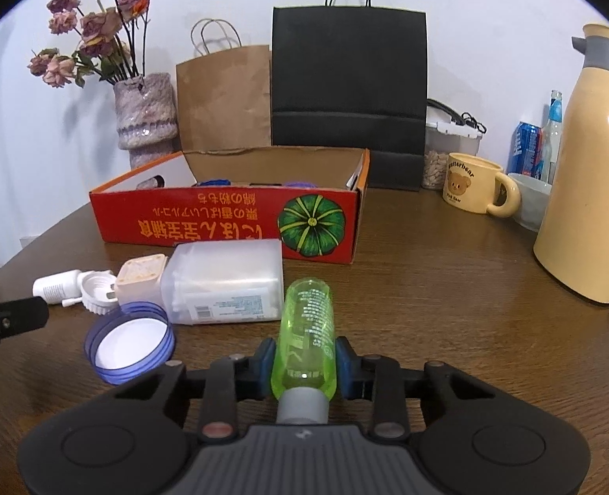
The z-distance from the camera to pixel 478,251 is 29 centimetres.
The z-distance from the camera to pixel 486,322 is 19 centimetres.
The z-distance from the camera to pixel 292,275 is 25 centimetres.
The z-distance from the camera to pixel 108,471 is 3 centimetres.
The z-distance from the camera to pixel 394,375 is 8 centimetres.
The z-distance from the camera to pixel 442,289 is 23 centimetres.
